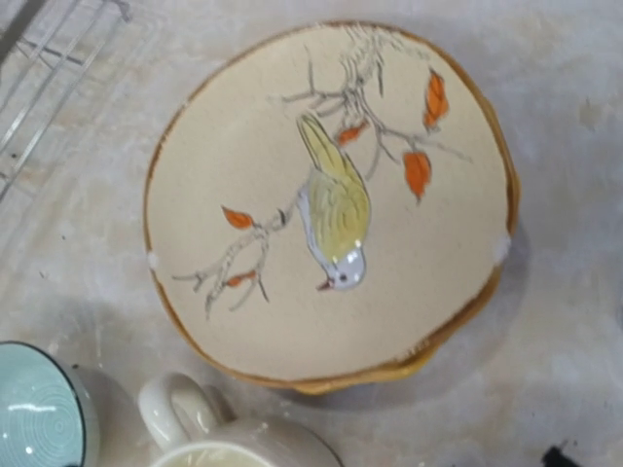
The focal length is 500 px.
Q: Please report the distance between the lens and the surface at (458, 254). Reply in plain English.
A: The distance from the camera to the surface at (458, 254) is 22 cm.
Q: Depth estimate for the surface at (263, 54), please. Reply in plain English.
A: Seen from the camera, the surface at (263, 54) lies at a depth of 28 cm.
Q: From where the camera stands, is the surface at (18, 233) or the surface at (611, 95) closer? Reply in plain English.
A: When the surface at (18, 233) and the surface at (611, 95) are compared by distance to the camera, the closer is the surface at (611, 95).
